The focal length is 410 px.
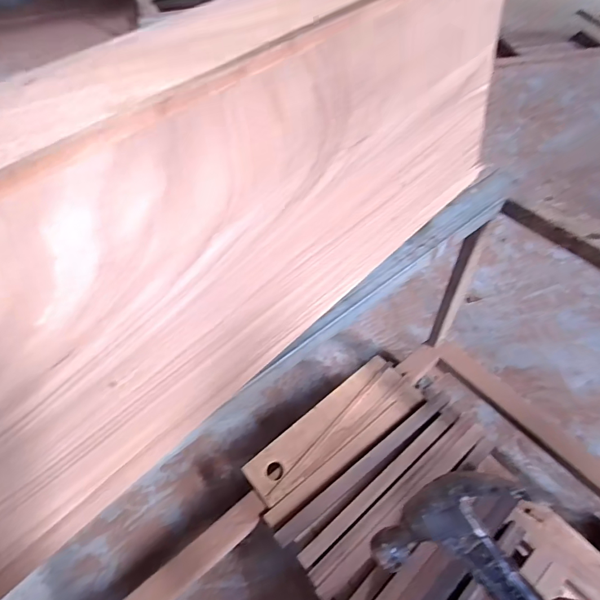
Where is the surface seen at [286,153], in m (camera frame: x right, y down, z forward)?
(-0.013, -0.141, 0.397)

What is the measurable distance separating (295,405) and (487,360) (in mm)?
628

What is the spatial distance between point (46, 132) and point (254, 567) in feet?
3.358

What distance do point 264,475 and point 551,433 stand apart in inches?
26.57

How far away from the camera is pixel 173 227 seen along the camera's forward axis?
34.3cm

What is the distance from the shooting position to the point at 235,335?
0.454m

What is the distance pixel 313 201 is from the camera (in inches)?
18.03

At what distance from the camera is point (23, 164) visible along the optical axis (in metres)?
0.257

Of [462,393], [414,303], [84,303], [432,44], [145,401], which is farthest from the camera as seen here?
[414,303]

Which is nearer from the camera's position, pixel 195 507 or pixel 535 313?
pixel 195 507

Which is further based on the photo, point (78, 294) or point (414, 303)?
point (414, 303)

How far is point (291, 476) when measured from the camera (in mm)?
929

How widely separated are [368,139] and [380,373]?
716mm

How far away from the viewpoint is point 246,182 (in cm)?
37.4

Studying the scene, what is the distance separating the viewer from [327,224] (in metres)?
0.490

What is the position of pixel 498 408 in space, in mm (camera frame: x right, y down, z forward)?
(498, 273, 1035)

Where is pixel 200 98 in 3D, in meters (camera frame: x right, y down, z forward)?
(-0.075, -0.151, 0.309)

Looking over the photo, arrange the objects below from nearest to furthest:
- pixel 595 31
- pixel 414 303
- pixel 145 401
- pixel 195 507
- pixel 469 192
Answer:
pixel 145 401 → pixel 469 192 → pixel 195 507 → pixel 414 303 → pixel 595 31

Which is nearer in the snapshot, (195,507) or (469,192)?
(469,192)

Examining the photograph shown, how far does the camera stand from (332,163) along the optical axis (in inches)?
17.62

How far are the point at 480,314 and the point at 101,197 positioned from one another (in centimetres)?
129.1

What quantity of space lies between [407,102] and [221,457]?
3.276ft

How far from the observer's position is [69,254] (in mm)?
291
